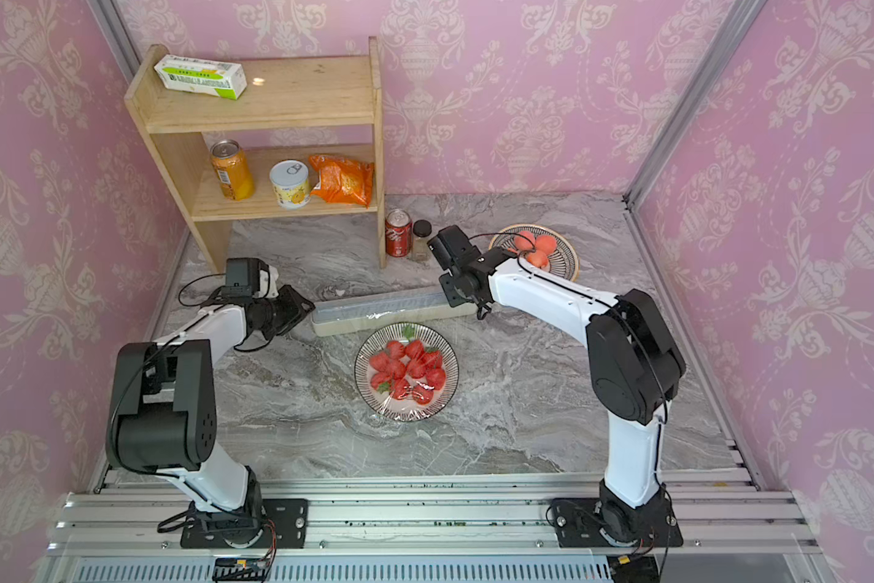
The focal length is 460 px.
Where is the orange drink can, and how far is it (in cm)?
(233, 167), 85.5 cm
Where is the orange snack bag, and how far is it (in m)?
(340, 181), 0.898 m
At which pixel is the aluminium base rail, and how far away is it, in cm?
(506, 526), 76.6 cm
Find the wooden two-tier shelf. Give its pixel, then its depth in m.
(174, 122), 0.745 m
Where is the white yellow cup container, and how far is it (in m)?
(291, 182), 0.880 m
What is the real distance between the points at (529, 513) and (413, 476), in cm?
20.6
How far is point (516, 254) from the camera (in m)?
0.69
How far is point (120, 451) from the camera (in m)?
0.46
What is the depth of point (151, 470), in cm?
49.1
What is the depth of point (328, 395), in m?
0.90
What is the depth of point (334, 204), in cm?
91.8
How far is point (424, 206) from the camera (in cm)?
122.0
